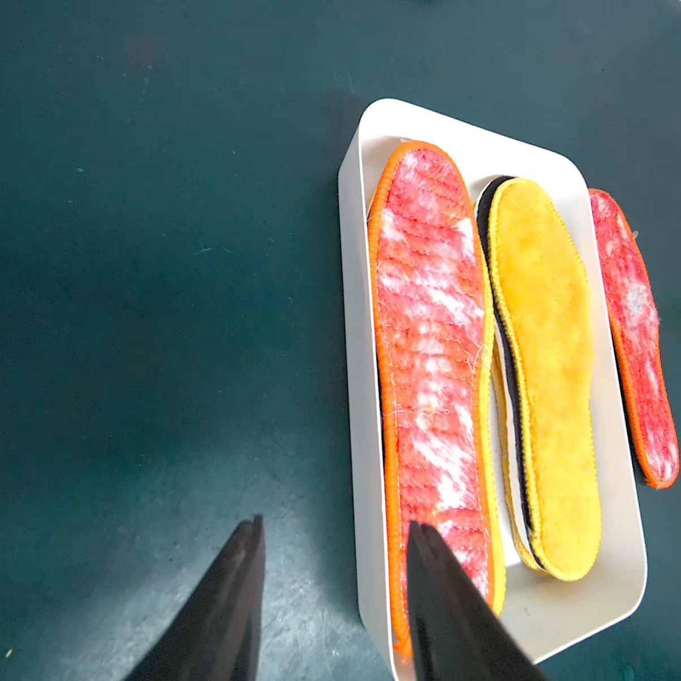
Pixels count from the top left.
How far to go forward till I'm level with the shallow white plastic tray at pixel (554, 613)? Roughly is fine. 6 centimetres
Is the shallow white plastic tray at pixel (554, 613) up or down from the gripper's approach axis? Down
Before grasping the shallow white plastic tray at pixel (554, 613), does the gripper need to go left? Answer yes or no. No
